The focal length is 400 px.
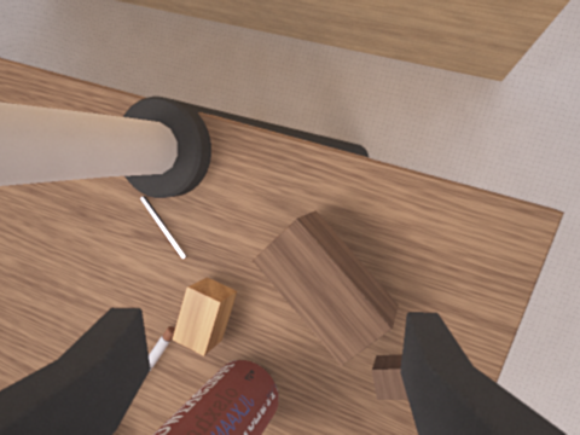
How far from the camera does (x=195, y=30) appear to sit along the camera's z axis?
1.38 metres

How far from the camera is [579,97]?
1023mm

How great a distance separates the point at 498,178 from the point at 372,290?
983mm

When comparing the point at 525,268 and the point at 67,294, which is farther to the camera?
the point at 67,294

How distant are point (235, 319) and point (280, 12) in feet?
2.87

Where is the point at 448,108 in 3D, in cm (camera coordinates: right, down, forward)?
(46.0, -31.6, 113.6)

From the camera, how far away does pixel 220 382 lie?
34.3cm

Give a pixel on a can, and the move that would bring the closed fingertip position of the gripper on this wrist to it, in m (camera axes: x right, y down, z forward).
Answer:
(228,404), offset (-0.043, 0.111, 0.204)

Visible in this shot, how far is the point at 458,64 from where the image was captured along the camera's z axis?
3.376 feet

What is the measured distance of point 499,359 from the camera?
307mm

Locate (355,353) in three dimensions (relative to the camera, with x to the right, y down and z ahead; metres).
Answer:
(0.049, 0.100, 0.293)

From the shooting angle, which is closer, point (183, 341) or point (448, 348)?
point (448, 348)

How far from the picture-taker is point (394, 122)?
1.19 metres

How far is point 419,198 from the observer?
0.31m

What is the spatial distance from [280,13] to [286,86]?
0.939ft

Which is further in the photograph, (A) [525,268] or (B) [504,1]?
(B) [504,1]

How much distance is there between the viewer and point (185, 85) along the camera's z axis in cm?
141.5

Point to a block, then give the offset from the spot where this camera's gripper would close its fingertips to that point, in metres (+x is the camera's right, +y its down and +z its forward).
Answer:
(328,286), offset (0.032, 0.016, 0.179)

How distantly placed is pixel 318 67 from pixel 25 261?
101.4cm

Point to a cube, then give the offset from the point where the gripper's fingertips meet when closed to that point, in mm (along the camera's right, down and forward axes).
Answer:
[388,377], offset (82, 91, 200)
